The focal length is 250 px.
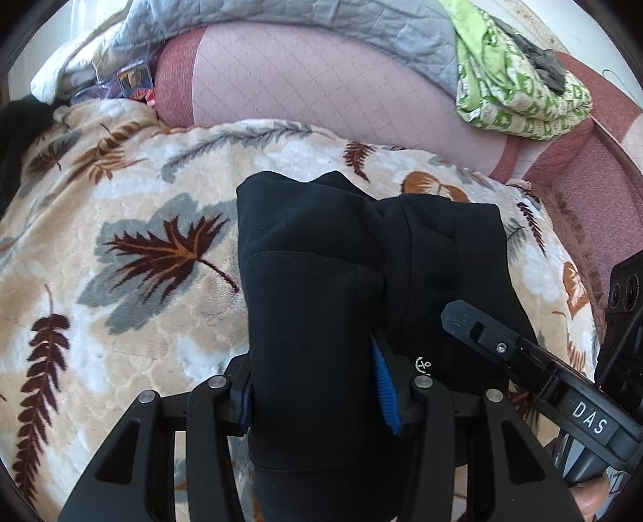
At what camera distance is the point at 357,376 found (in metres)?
0.095

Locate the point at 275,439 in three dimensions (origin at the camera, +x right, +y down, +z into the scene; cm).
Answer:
(-1.7, 6.5, 7.7)

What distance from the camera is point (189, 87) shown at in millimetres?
274

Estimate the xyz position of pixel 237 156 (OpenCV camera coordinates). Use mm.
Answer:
(-98, -133, 260)

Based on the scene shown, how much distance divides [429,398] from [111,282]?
8.82 inches

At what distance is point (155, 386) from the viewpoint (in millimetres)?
122

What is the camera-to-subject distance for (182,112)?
11.95 inches

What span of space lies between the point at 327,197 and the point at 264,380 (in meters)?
0.099

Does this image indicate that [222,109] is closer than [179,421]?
No

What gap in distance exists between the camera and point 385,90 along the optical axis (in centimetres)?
31.5

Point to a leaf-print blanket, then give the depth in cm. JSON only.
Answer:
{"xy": [141, 261], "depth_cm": 16.6}

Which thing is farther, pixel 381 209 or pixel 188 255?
pixel 188 255

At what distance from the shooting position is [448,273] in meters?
0.138

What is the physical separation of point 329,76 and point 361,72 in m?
0.053

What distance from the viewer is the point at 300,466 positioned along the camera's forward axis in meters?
0.073

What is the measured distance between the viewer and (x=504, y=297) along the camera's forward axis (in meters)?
0.124

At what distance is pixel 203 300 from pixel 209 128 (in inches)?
11.11

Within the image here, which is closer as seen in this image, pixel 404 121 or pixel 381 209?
pixel 381 209
